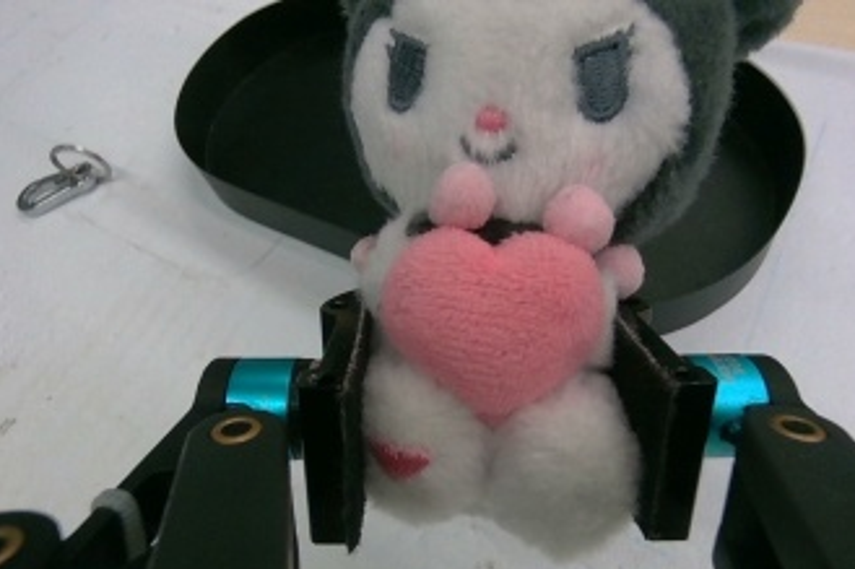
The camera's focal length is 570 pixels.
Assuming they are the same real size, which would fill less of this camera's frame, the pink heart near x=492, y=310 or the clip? the clip
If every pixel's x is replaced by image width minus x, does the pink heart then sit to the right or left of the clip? left
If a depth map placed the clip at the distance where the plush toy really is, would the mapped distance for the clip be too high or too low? too low
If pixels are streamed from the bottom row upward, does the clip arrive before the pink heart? no
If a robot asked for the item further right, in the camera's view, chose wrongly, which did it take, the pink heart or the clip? the clip
